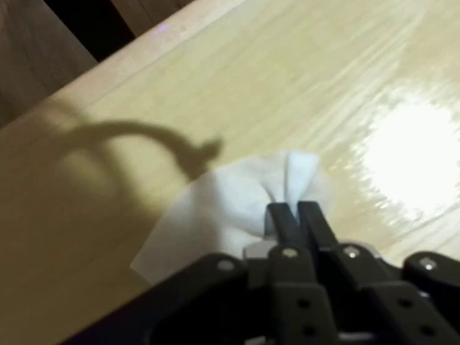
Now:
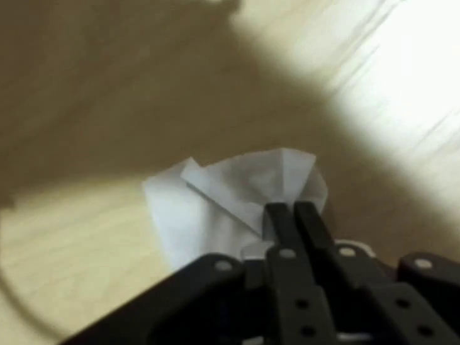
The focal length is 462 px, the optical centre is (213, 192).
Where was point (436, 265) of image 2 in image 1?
on the gripper
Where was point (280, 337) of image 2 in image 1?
on the gripper
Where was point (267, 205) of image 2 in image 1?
moved
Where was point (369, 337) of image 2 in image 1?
on the gripper
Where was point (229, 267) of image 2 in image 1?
on the gripper
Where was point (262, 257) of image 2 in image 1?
on the gripper
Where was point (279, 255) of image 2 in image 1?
on the gripper
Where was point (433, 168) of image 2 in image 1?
out of view
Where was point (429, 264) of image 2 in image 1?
on the gripper
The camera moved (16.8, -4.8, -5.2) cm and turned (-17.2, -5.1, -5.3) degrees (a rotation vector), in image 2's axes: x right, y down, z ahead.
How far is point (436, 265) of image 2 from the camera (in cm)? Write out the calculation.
In image 1: it moves with the camera, so can't triangulate
Depth by eye: about 12.1 cm
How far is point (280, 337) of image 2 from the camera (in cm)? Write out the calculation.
In image 1: it moves with the camera, so can't triangulate
Depth by eye: about 8.7 cm
